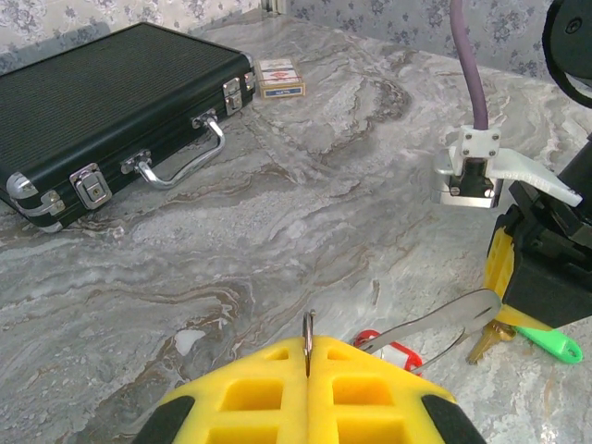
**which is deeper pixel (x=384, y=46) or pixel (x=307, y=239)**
I think pixel (x=384, y=46).

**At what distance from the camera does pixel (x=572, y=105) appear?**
Somewhere near 48.3cm.

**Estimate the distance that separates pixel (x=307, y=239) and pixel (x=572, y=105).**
Straight line: 42.7cm.

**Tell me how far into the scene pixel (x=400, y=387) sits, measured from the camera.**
I'd say 6.6cm.

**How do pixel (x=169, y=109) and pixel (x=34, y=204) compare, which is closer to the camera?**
Pretty sure it's pixel (x=34, y=204).

